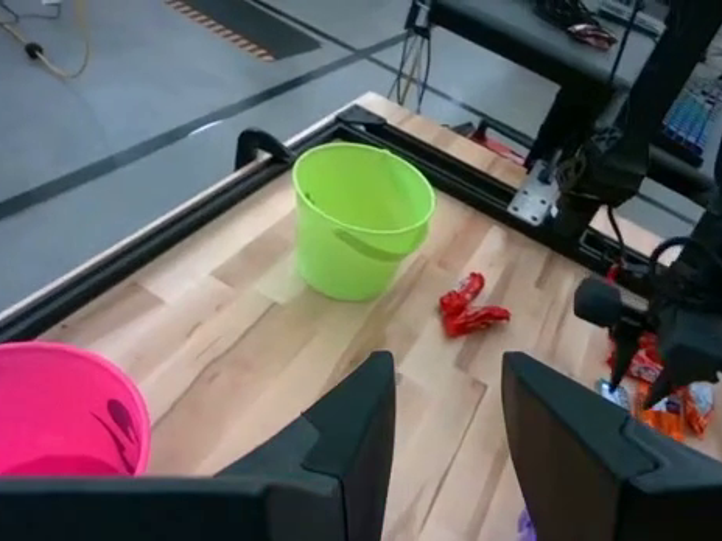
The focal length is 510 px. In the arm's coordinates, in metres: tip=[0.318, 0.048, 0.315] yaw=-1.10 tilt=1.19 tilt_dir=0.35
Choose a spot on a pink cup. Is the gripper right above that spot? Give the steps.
Pink cup: pixel (24, 409)
Spot straight below the gripper: below the picture
Offset right in the picture ≈ -0.191 m
Offset up in the picture ≈ 0.115 m
Picture right, in the arm's axes = (cos(yaw), sin(yaw)) = (cos(-1.10), sin(-1.10)) = (0.454, -0.891)
Picture up, in the arm's axes = (-sin(yaw), cos(yaw)) = (0.891, 0.454)
Move = offset right × picture right + offset up × picture up = -0.191 × (0.454, -0.891) + 0.115 × (0.891, 0.454) = (0.016, 0.222) m
Goal = tip + move = (0.318, 0.048) + (0.016, 0.222) = (0.334, 0.270) m
Length of the move = √(0.016² + 0.222²) = 0.223 m
Lined up (within 0.02 m)? 0.223 ≥ 0.02, so no
